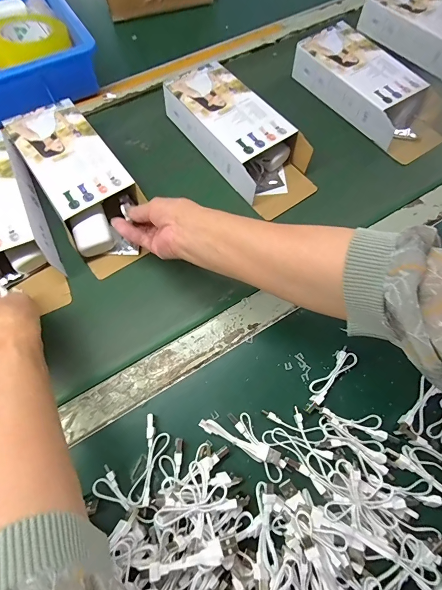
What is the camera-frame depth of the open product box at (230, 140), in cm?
45.8
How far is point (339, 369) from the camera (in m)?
0.328
